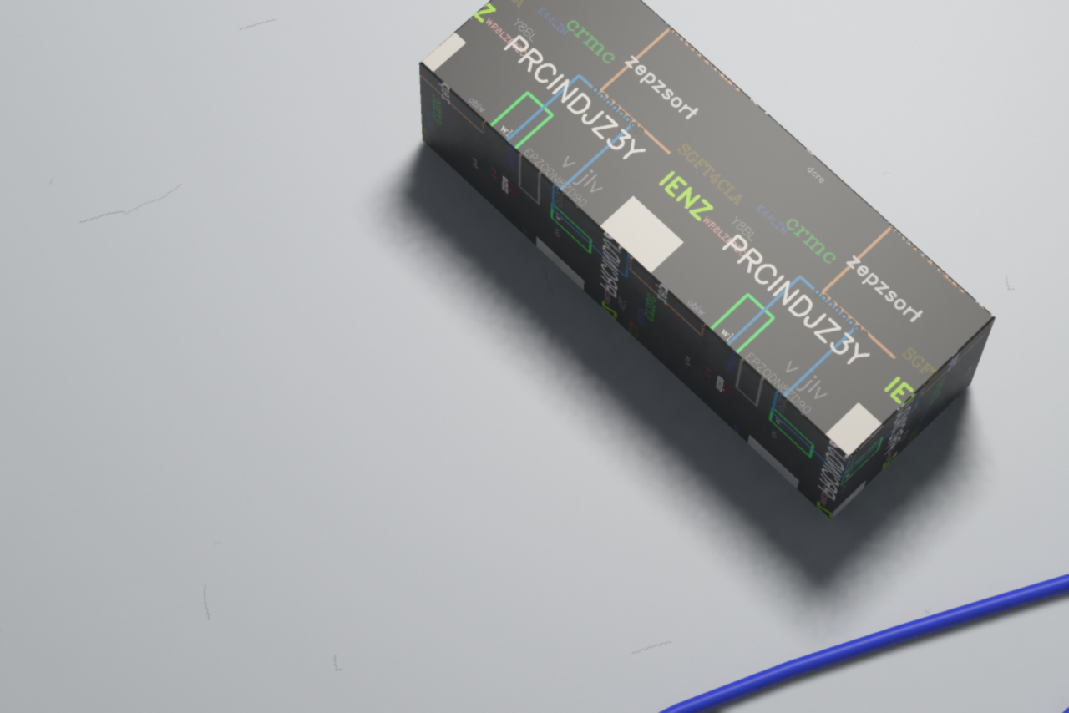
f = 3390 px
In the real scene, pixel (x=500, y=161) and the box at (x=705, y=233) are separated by 8.1 cm, point to point.
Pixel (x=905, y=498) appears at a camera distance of 118.8 cm.
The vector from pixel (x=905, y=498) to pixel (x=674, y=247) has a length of 12.6 cm.
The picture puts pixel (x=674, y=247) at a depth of 115.1 cm.
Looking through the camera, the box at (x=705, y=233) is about 115.3 cm away.
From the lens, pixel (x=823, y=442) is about 113.1 cm away.
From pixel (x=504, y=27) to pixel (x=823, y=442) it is 18.5 cm.
